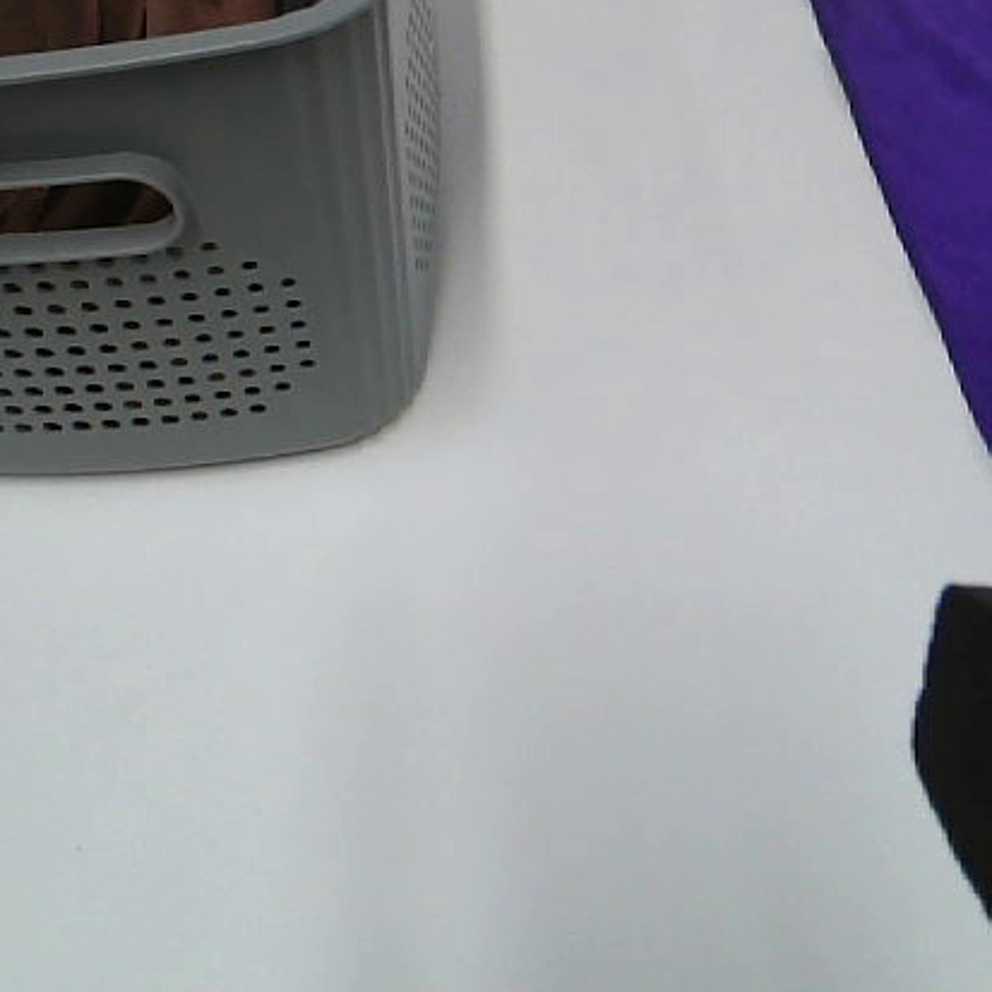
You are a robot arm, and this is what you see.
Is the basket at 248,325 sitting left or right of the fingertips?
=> left
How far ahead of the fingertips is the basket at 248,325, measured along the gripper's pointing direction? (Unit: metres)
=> 0.26 m
